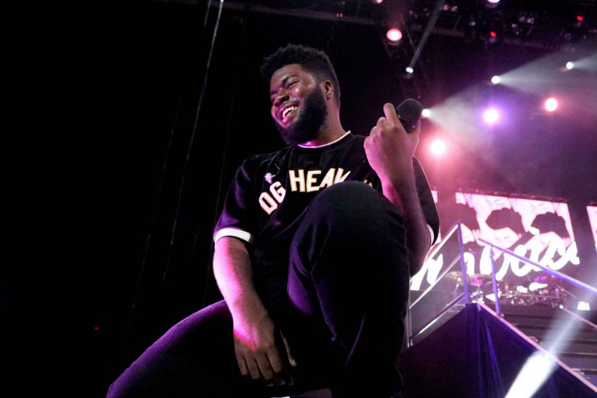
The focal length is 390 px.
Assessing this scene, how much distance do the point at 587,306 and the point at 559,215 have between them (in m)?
2.01

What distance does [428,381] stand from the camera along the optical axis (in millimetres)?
3936

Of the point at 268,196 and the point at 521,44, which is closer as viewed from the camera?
the point at 268,196

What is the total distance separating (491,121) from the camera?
7867 mm

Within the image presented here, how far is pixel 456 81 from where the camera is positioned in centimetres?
753

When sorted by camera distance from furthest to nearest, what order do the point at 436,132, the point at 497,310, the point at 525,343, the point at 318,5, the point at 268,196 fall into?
the point at 436,132 > the point at 318,5 > the point at 497,310 > the point at 525,343 > the point at 268,196

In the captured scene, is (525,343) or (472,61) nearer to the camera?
(525,343)

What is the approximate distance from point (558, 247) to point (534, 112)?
278cm

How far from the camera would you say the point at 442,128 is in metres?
7.96

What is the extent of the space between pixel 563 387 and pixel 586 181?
767 cm

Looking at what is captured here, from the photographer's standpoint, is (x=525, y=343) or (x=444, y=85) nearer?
(x=525, y=343)

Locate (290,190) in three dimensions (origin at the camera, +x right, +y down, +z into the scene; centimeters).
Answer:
(-3, -3, 129)

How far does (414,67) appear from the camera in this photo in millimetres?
6945

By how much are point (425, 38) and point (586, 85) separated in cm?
408

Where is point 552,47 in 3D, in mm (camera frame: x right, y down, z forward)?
(4498, -2687, 6910)

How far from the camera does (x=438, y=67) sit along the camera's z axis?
7.22m

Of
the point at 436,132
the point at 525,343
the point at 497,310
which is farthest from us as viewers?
the point at 436,132

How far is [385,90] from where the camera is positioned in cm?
747

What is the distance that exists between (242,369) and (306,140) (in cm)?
94

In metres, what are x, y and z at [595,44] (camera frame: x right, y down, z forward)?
(5.12, -2.66, 6.72)

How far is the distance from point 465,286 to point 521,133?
6.02m

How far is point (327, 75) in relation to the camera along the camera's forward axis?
1.85 m

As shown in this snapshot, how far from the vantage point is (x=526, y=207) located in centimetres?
805
